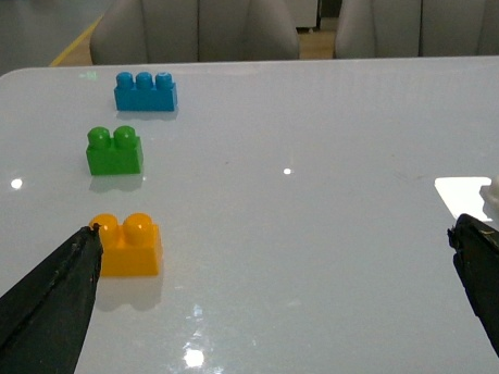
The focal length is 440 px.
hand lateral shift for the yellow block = 9.9 centimeters to the left
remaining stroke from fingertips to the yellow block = 21.0 centimeters
